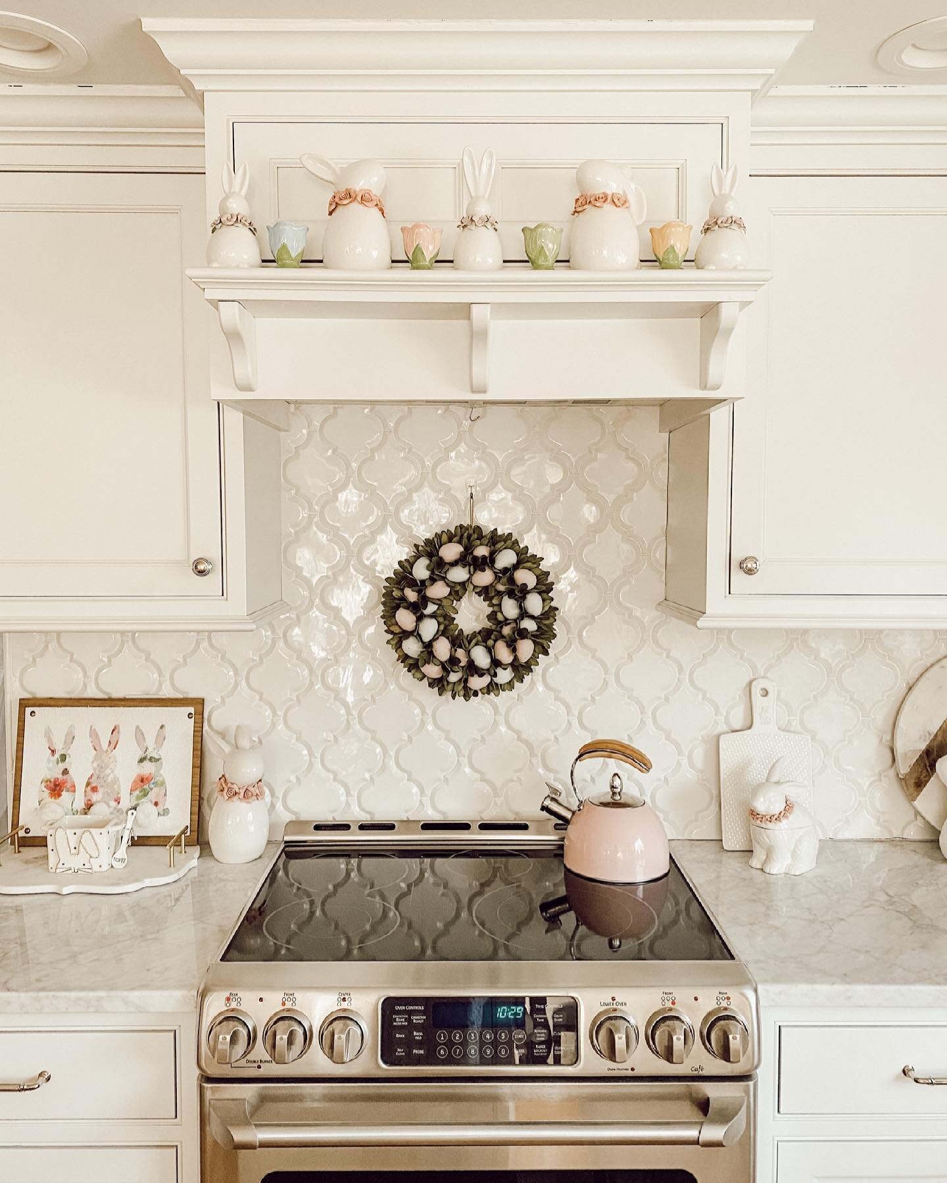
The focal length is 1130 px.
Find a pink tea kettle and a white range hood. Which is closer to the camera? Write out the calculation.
Pink tea kettle: at (612, 825), depth ≈ 202.6 cm
White range hood: at (421, 155), depth ≈ 182.0 cm
Comparison: 182.0 < 202.6
Closer to the camera: white range hood
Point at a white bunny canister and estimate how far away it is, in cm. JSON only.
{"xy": [241, 804], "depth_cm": 213.9}
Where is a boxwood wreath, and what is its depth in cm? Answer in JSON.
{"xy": [442, 597], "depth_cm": 221.8}
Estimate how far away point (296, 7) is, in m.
1.72
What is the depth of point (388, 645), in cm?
228.1
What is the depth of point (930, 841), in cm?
229.4
